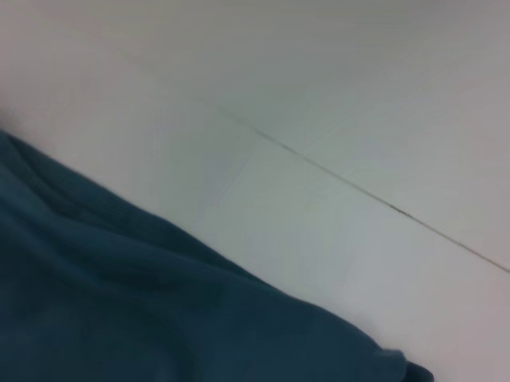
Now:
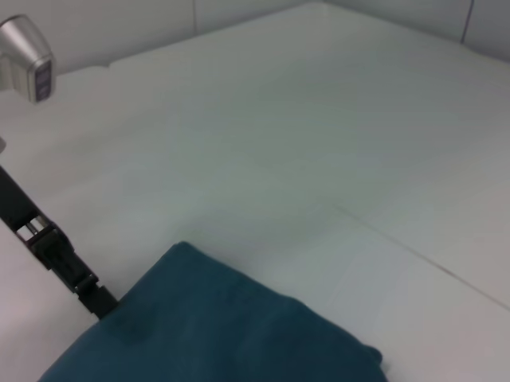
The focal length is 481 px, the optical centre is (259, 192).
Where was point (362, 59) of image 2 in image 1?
out of view
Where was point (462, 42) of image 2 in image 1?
out of view
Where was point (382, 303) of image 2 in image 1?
[328, 271]
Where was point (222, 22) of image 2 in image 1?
out of view
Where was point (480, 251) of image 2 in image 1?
[434, 186]
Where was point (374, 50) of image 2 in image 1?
out of view
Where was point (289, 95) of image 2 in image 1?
out of view
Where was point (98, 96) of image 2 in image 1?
out of view
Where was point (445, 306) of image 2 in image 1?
[404, 265]
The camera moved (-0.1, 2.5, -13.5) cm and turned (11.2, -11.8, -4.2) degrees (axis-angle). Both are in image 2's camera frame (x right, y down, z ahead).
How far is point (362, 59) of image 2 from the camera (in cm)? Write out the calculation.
In image 1: out of view, so can't triangulate
Depth by eye ≈ 87.4 cm
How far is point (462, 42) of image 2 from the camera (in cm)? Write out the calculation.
In image 1: out of view, so can't triangulate
Depth by eye ≈ 88.7 cm
